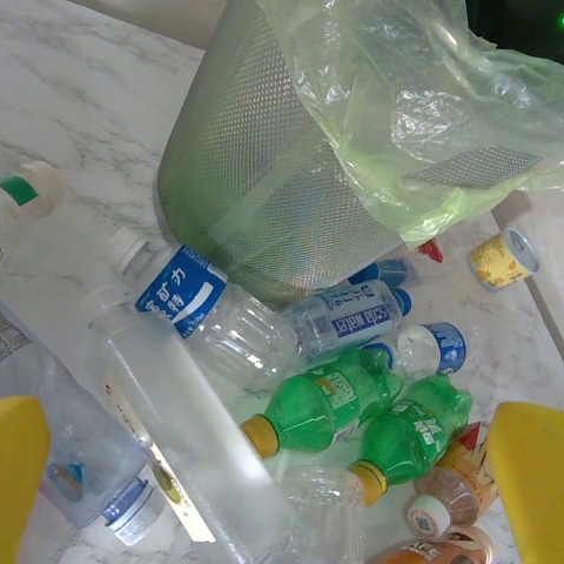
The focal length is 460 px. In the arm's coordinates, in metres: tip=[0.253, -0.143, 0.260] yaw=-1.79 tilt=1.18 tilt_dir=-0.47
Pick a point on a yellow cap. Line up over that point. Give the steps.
Yellow cap: at (260, 431)
Spot straight below the gripper: (53, 523)
Error right in the picture ≈ 0.117 m
Error up in the picture ≈ 0.063 m
Picture right, in the arm's axes = (cos(yaw), sin(yaw)) = (cos(-1.79), sin(-1.79)) = (-0.217, -0.976)
Picture up, in the arm's axes = (-sin(yaw), cos(yaw)) = (0.976, -0.217)
Move = error right * picture right + error up * picture up = 0.117 * (-0.217, -0.976) + 0.063 * (0.976, -0.217) = (0.036, -0.128) m
Target = tip + move = (0.253, -0.143) + (0.036, -0.128) = (0.289, -0.271) m
Length of the move = sqrt(0.036^2 + (-0.128)^2) = 0.133 m
Lined up before the move (within 0.02 m)? 0.133 >= 0.02, so no
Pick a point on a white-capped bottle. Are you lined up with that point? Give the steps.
White-capped bottle: at (232, 331)
Spot straight below the gripper: (53, 523)
Error right in the picture ≈ 0.086 m
Error up in the picture ≈ 0.130 m
Picture right, in the arm's axes = (cos(yaw), sin(yaw)) = (cos(-1.79), sin(-1.79)) = (-0.217, -0.976)
Picture up, in the arm's axes = (-sin(yaw), cos(yaw)) = (0.976, -0.217)
Move = error right * picture right + error up * picture up = 0.086 * (-0.217, -0.976) + 0.130 * (0.976, -0.217) = (0.108, -0.112) m
Target = tip + move = (0.253, -0.143) + (0.108, -0.112) = (0.361, -0.255) m
Length of the move = sqrt(0.108^2 + (-0.112)^2) = 0.156 m
Lined up (within 0.02 m)? 0.156 >= 0.02, so no
